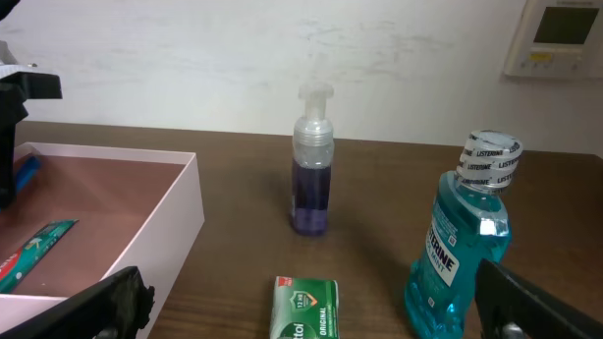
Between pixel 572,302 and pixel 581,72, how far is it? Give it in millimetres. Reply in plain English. The real-world distance between pixel 581,72 and pixel 572,302 is approximately 455 mm.
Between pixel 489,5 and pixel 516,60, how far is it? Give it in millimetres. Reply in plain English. The real-world distance between pixel 516,60 and pixel 489,5 is approximately 108 mm.
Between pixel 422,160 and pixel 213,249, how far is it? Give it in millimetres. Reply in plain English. The real-world distance between pixel 213,249 and pixel 422,160 is approximately 392 mm.
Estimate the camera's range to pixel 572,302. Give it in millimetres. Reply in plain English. The distance between the lens and pixel 572,302 is 311 mm.
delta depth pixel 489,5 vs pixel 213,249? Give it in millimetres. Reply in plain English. Compared with pixel 213,249, pixel 489,5 is farther from the lens by 175 mm.
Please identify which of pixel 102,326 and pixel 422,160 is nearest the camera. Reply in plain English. Between pixel 102,326 and pixel 422,160, the one more in the foreground is pixel 102,326.
